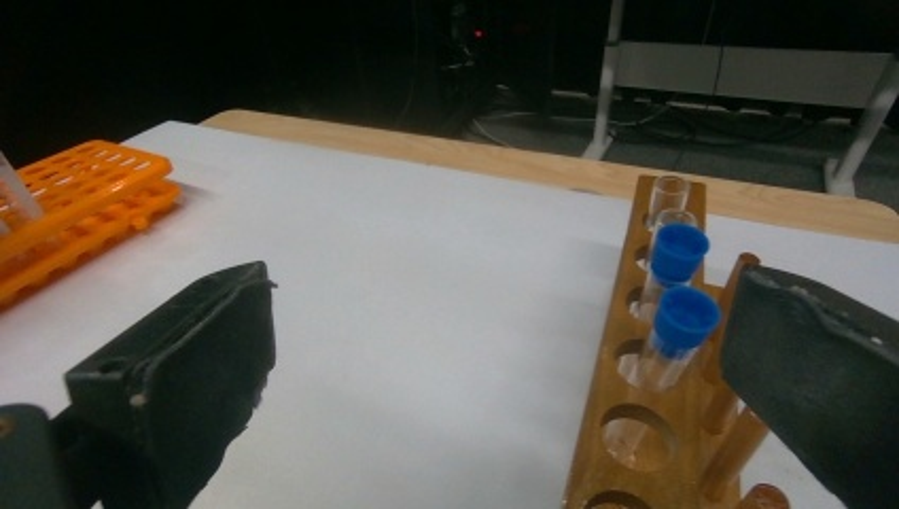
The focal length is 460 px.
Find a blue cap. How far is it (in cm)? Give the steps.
Location: (688, 314)
Opposite edges: (655, 345), (704, 296)
Apparent span = √((704 - 655)² + (345 - 296)²) = 69 px
Real span ≈ 2.1 cm
Depth = focal length × real span / apparent span = 460 × 2.1 / 69 = 14.0 cm
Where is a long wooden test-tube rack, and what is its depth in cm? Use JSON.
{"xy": [700, 440], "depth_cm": 14.1}
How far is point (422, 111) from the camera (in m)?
1.634
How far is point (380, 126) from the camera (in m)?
1.642
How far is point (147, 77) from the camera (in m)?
1.130
